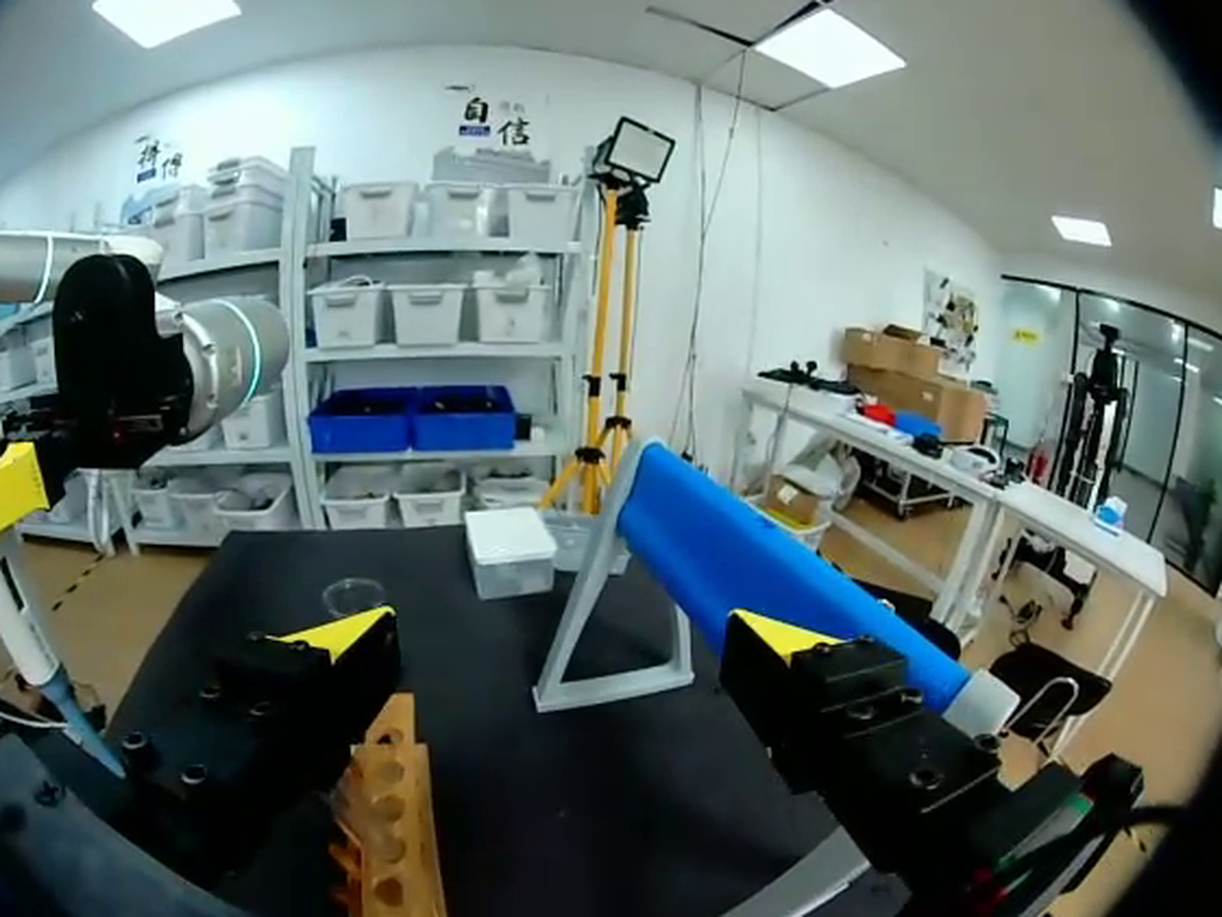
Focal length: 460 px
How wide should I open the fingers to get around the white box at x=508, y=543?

approximately 10.9cm

